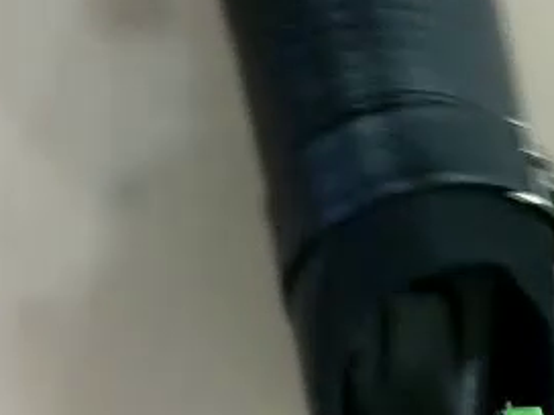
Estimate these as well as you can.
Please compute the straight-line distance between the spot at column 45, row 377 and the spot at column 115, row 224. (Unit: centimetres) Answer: 6.2 centimetres
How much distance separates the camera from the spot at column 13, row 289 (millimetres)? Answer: 243 millimetres
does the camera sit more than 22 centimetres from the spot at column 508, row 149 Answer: no
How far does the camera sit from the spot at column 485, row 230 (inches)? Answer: 6.3 inches
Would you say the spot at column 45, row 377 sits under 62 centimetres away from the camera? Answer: yes
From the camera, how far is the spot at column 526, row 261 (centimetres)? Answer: 16.5 centimetres
